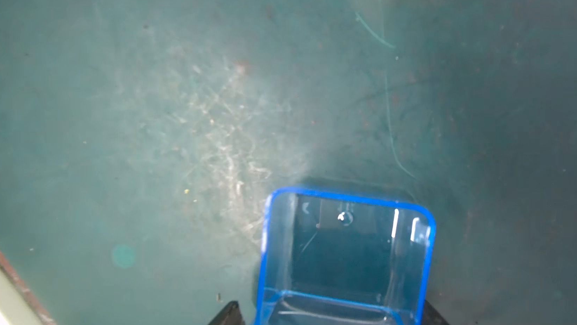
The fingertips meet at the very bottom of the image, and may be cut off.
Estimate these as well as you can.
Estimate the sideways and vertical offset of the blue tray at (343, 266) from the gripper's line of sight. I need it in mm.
Right 8mm, up 12mm
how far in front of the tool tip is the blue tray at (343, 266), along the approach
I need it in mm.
12mm
